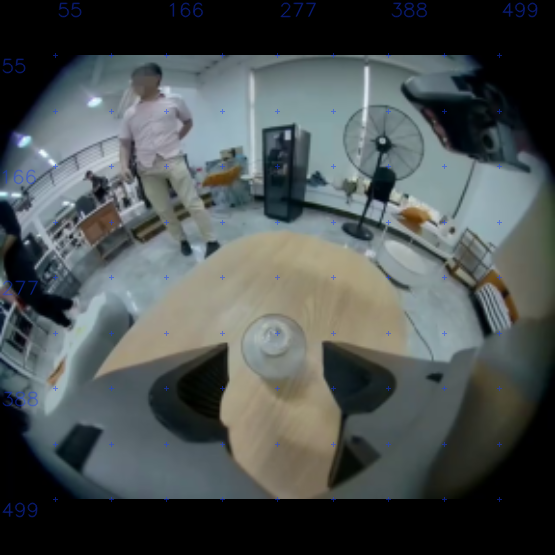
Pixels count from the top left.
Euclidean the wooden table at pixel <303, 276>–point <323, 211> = 2.10m
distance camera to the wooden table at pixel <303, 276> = 0.31m
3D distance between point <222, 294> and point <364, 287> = 0.34m
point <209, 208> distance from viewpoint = 2.12m
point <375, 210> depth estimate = 1.57m
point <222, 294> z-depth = 0.28m
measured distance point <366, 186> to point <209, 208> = 2.66m
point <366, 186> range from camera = 1.51m
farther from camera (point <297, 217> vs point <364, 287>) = point <297, 217>
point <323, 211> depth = 1.98m
